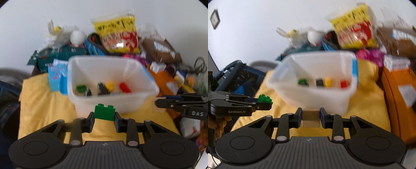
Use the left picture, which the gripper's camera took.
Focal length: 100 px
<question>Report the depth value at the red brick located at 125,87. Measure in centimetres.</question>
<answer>42.2 centimetres</answer>
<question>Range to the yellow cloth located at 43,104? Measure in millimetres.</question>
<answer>295 millimetres</answer>
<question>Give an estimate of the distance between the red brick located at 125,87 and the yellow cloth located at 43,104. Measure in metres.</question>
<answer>0.342 metres</answer>
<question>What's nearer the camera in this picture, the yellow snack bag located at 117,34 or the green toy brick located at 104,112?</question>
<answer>the green toy brick</answer>
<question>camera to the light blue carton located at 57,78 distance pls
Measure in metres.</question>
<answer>0.328 metres</answer>
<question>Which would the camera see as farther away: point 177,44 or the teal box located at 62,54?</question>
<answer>point 177,44</answer>
